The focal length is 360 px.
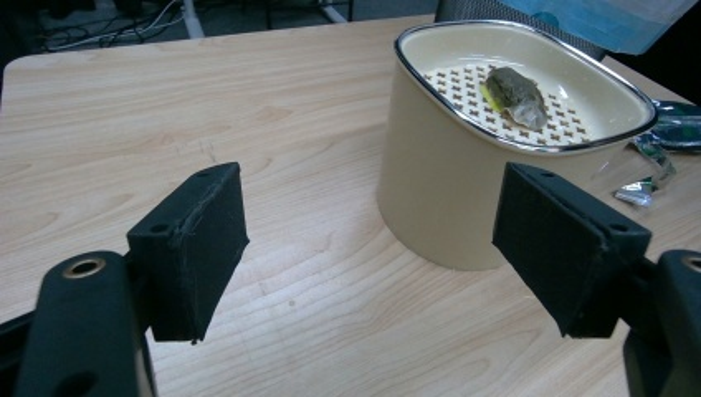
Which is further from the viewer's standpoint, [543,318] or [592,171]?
[543,318]

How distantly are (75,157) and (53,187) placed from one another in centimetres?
3.4

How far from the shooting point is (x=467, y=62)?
0.909 feet

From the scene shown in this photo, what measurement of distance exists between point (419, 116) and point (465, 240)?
92 mm

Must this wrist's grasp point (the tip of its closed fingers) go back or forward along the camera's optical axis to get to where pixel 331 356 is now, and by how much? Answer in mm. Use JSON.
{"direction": "forward", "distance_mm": 115}

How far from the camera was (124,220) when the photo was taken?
267 mm

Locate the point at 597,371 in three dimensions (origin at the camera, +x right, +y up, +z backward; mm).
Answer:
(165, -116, -238)

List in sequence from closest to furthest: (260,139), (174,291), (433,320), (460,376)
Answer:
1. (174,291)
2. (460,376)
3. (433,320)
4. (260,139)

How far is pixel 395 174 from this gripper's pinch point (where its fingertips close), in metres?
0.156

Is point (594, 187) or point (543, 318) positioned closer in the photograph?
point (543, 318)

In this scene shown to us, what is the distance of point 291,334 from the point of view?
228mm

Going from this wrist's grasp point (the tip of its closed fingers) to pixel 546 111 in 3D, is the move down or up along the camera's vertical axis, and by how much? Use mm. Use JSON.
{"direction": "up", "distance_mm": 56}

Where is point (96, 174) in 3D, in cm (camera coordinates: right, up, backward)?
(-20.8, 2.0, -29.2)

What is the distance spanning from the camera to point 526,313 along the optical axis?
26.0 cm

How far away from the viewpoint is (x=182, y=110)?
359mm

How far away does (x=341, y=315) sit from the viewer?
0.240m

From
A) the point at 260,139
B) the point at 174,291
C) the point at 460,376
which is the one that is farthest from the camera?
the point at 260,139

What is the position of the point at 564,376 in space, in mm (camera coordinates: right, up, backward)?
(140, -116, -233)

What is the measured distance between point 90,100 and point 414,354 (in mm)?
378

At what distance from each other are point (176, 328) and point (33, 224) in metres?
0.263

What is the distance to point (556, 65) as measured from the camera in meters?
0.268

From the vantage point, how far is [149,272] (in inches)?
2.70

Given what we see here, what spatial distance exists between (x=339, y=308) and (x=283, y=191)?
0.376 feet

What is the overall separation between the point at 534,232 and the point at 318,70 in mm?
406

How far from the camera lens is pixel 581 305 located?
0.069 m

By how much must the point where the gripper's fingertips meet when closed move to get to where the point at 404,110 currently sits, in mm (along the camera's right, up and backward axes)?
(29, 51, -119)

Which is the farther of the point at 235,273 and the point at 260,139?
the point at 260,139
